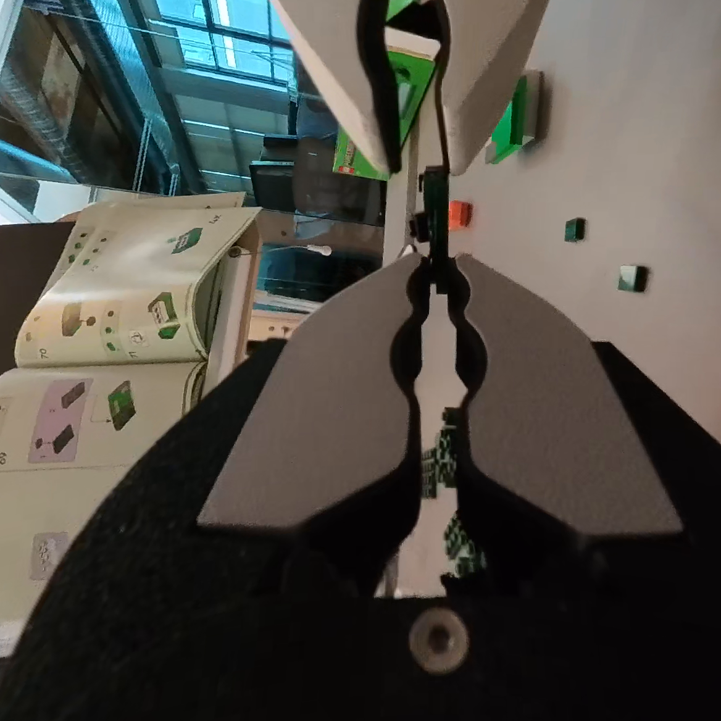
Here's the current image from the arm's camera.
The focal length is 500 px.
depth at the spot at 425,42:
14.7 in
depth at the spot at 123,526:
2.8 in
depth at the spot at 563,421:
3.0 in
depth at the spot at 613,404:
3.1 in
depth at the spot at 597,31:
6.4 in
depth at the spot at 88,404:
17.9 in
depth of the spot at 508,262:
9.4 in
